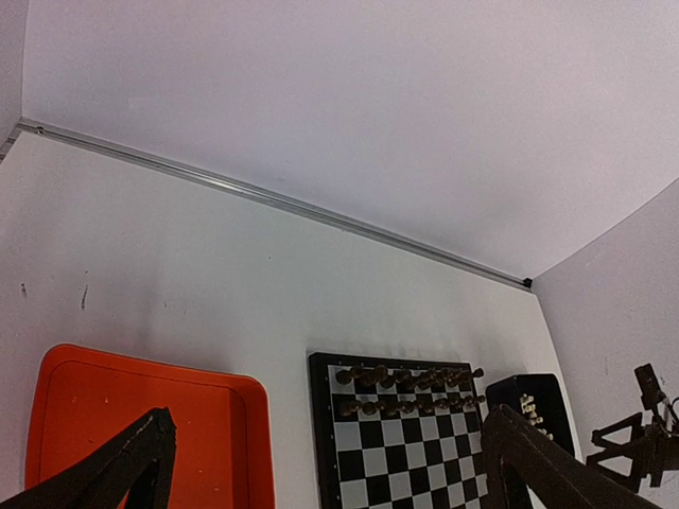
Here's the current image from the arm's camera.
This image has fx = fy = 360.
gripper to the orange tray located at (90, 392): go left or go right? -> left
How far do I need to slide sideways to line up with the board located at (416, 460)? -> right 102 millimetres
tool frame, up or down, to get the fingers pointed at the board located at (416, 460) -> down
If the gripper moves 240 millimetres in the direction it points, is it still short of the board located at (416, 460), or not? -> no
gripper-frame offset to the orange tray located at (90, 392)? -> left 202 millimetres, down 126 millimetres, forward 105 millimetres
